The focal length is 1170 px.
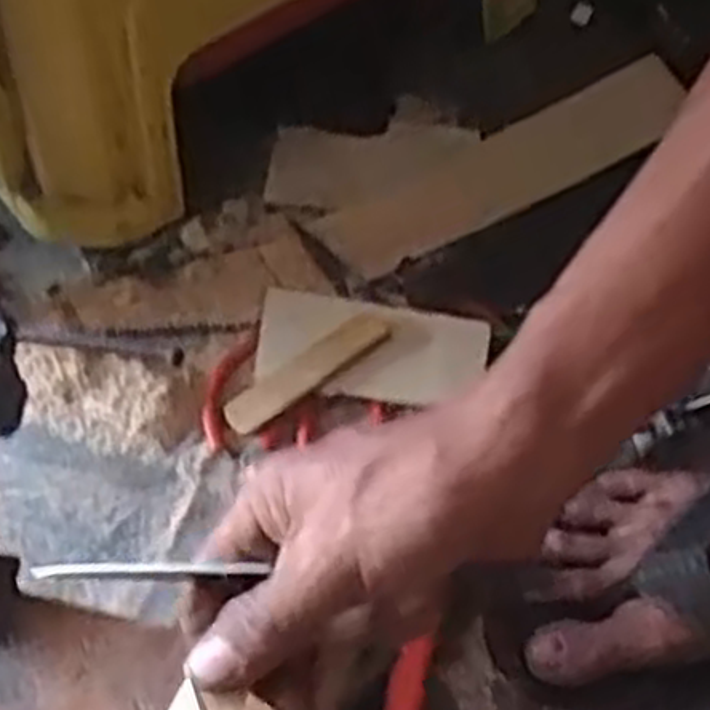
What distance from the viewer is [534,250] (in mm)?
694

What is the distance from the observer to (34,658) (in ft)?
1.522

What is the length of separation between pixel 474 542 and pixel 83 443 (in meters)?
0.328

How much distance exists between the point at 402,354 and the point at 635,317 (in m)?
0.279

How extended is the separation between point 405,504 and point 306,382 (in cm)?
28.4

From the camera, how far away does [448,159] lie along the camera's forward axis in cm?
73.2

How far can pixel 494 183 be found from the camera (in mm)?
723

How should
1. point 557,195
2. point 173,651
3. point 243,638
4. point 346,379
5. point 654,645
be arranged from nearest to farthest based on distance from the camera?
point 243,638 < point 173,651 < point 654,645 < point 346,379 < point 557,195

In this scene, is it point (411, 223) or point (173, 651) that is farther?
point (411, 223)

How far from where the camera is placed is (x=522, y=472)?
379 mm

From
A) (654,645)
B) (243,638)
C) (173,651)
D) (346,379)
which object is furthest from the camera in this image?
(346,379)

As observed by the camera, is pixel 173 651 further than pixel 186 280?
No

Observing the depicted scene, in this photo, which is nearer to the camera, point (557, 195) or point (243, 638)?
point (243, 638)

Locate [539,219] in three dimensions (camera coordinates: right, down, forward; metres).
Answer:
(0.108, -0.076, 0.705)

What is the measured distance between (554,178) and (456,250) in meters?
0.079

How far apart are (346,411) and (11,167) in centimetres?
23.3

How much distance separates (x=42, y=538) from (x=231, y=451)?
0.363ft

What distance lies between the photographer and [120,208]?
0.694 meters

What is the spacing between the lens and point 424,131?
0.742 meters

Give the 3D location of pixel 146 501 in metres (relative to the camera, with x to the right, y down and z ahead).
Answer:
(-0.113, 0.079, 0.629)

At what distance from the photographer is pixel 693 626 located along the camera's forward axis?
22.18 inches

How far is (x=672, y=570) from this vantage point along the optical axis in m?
0.571

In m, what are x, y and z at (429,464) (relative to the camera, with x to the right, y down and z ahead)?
(0.024, 0.035, 0.374)
